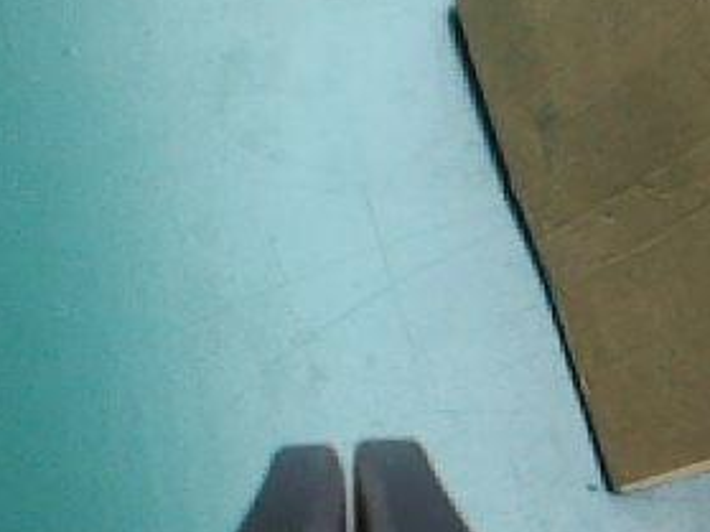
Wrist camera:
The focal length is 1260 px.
the point at (29, 49) range from camera (mm) = 419
distance camera to the point at (240, 431) (mm) = 385
the point at (49, 357) camera depth (mm) = 386
depth reading for the point at (1, 288) (mm) = 392
the point at (321, 42) camera range (mm) = 430
3D distance between the point at (543, 286) and the point at (16, 105) (mm) = 183
the point at (543, 286) depth value (mm) = 409
